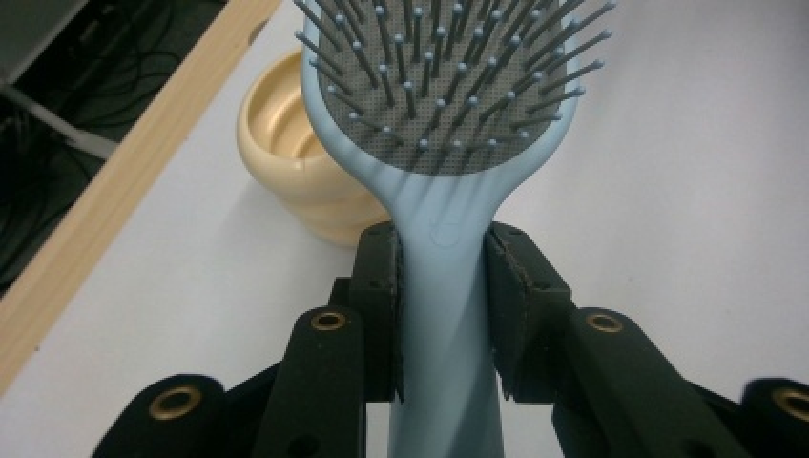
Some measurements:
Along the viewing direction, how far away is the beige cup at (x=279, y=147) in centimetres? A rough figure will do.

The beige cup at (x=279, y=147) is at a depth of 26 cm.

